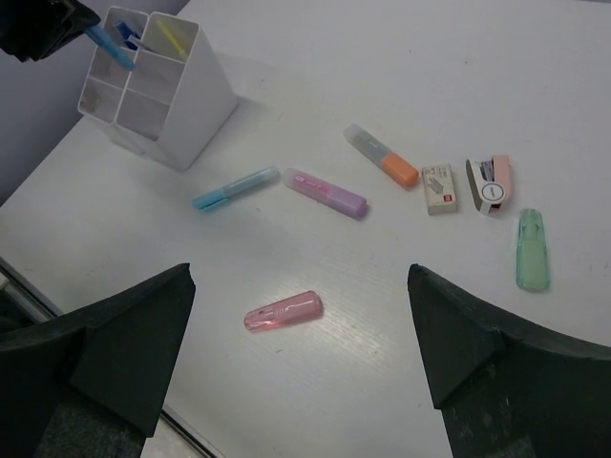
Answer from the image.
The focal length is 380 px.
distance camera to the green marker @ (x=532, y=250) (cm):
36
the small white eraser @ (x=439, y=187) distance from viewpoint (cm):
41
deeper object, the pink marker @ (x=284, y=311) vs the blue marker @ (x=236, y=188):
blue marker
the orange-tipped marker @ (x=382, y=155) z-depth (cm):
45
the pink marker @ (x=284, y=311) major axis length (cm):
9
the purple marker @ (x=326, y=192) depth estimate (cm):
44
